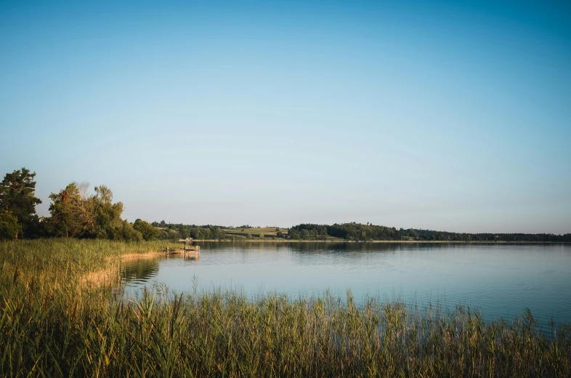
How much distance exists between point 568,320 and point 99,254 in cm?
2834

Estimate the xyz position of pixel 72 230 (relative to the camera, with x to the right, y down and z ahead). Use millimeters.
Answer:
(-29626, 5804, 52938)

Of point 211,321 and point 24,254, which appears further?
point 24,254

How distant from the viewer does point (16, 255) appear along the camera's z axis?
20906 mm

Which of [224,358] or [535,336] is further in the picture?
[535,336]

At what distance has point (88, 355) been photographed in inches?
214

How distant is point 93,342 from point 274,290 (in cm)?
1929

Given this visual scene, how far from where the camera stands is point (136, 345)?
5.67 m

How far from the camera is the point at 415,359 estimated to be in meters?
8.11

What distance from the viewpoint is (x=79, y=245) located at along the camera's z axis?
98.7 feet

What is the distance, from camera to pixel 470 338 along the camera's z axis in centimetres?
970

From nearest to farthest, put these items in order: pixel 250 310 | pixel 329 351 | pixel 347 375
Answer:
1. pixel 347 375
2. pixel 329 351
3. pixel 250 310

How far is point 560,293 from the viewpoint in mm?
24469

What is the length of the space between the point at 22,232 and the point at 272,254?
37582mm

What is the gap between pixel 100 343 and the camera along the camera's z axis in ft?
18.6

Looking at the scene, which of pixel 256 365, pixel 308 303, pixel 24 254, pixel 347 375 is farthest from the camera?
pixel 24 254

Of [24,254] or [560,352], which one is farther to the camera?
[24,254]

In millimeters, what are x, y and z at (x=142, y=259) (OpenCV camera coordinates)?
(-16615, 8244, 44344)

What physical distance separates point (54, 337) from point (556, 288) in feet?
99.8

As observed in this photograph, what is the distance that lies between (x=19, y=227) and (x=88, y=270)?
32.1 metres

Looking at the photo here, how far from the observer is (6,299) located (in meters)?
7.95

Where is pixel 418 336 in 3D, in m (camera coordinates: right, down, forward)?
(3.94, 4.40, 11.34)

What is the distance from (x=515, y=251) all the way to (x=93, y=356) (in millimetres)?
88928
